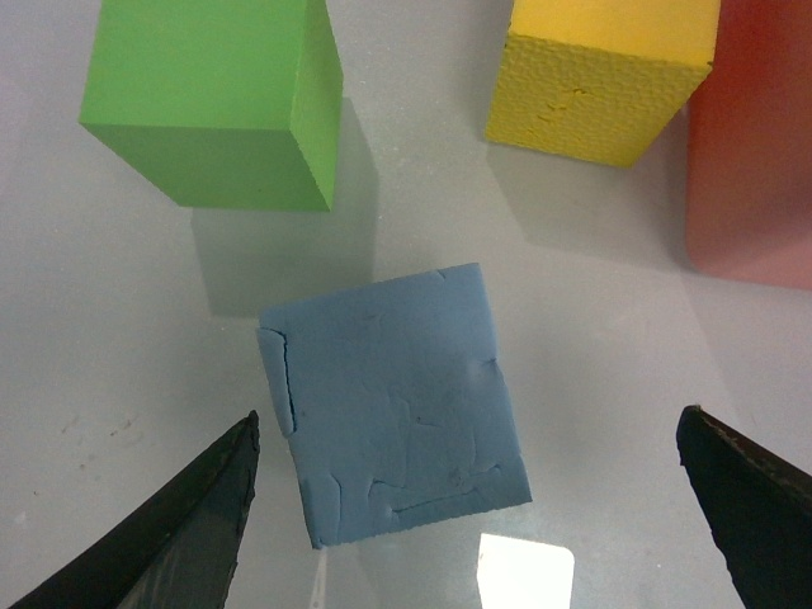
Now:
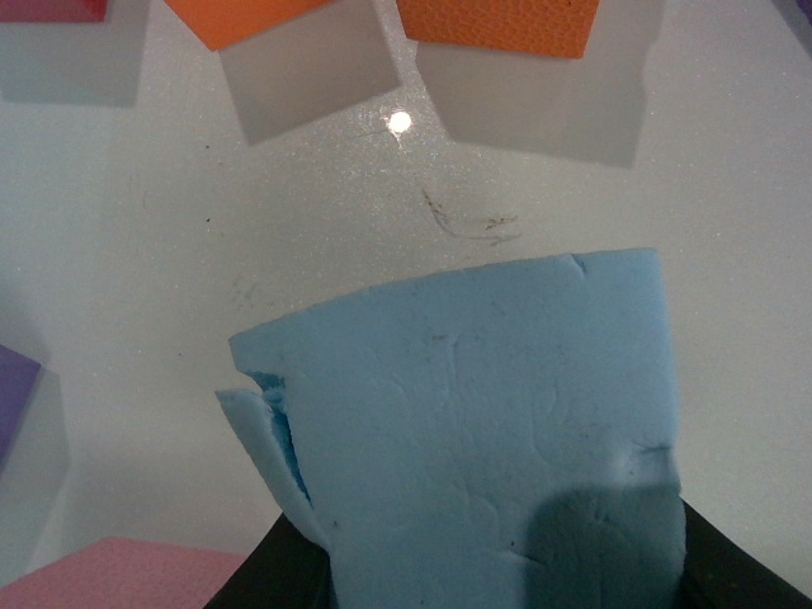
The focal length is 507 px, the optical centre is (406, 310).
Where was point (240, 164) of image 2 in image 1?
out of view
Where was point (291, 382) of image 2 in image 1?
moved
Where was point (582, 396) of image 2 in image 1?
moved
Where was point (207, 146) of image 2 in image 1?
out of view
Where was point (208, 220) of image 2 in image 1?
out of view
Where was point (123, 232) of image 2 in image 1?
out of view
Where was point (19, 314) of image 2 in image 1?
out of view
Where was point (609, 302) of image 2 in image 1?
moved
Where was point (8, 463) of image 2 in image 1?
out of view
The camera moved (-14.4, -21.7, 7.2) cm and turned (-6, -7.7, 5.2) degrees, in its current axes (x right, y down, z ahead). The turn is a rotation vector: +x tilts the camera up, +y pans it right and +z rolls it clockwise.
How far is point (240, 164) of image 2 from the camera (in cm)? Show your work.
In image 1: out of view, so can't triangulate
Depth ≈ 18.7 cm
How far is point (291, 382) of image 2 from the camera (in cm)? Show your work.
In image 1: it moved, so can't triangulate
Depth ≈ 6.7 cm
